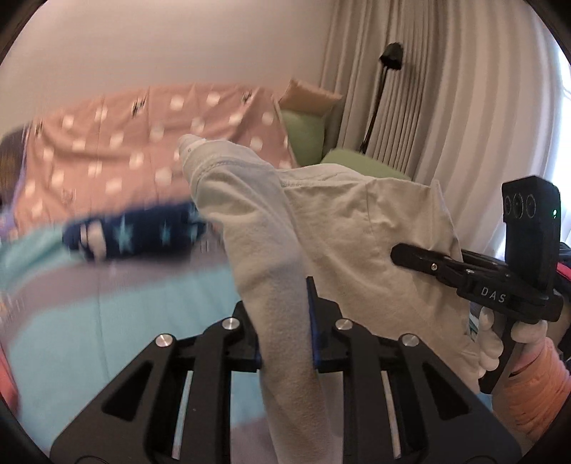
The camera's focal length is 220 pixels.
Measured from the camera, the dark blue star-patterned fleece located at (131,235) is 34.1 cm away.
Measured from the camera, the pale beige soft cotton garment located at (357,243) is 17.4 cm away.
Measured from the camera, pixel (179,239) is 38.1 cm away.
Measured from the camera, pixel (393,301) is 15.7 cm away.
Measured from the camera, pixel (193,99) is 92.7 cm away.
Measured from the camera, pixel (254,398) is 19.5 cm away.
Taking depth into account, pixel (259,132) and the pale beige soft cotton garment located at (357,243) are 107.7 cm apart.
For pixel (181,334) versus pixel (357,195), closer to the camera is pixel (357,195).
